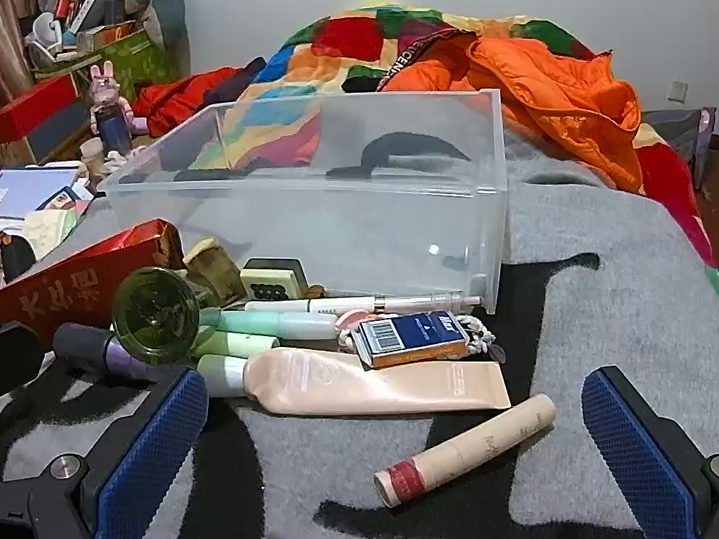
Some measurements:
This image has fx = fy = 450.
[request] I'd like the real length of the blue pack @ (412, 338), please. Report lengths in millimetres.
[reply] ~55 mm.
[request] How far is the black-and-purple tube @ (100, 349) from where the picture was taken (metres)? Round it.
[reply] ~0.20 m.
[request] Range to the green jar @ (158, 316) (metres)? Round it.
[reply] ~0.17 m.
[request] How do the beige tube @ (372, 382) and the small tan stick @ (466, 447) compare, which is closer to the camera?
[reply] The small tan stick.
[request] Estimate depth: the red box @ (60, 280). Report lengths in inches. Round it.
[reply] ~8 in.
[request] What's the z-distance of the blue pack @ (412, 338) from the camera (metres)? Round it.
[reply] ~0.21 m.
